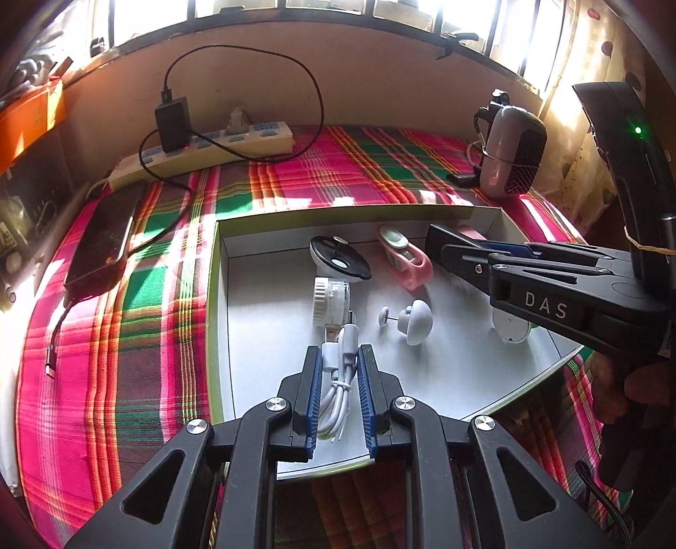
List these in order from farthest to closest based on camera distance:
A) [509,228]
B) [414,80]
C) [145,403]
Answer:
[414,80], [509,228], [145,403]

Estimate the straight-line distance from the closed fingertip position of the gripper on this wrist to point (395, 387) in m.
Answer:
0.047

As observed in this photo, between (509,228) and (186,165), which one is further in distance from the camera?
(186,165)

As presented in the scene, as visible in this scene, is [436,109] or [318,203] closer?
[318,203]

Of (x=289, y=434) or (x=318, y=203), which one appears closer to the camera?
(x=289, y=434)

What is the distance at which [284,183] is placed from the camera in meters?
0.249

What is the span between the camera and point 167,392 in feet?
0.381

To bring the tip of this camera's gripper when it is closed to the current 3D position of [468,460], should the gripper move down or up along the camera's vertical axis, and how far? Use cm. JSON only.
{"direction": "down", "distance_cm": 1.8}

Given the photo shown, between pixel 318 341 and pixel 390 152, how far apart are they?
31.0 centimetres

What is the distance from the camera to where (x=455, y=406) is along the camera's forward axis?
0.127 metres

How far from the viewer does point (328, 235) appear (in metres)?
0.182

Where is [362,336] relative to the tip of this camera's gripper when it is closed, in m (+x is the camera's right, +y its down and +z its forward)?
(0.015, -0.005, 0.020)

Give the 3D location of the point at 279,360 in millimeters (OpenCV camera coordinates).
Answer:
(-32, 40, 136)

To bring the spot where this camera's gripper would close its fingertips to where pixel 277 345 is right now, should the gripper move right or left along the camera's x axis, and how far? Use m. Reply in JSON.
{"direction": "left", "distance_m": 0.034}

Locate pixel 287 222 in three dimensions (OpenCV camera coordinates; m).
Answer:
(-0.033, -0.042, 0.166)

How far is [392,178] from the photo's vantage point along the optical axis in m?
0.282

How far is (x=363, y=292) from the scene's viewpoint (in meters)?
0.170

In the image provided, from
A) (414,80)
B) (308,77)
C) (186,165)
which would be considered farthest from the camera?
(414,80)

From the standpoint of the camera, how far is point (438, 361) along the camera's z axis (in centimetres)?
14.5

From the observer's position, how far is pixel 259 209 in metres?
0.212

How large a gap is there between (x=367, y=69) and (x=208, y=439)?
493 millimetres

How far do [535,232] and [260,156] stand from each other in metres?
0.364

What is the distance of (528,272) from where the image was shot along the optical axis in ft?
0.284

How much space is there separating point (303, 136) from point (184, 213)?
22.9 centimetres

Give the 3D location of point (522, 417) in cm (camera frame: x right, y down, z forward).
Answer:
(12.1, 8.6, 12.2)

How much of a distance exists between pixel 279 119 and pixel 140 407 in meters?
0.429

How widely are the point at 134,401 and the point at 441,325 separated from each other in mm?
199
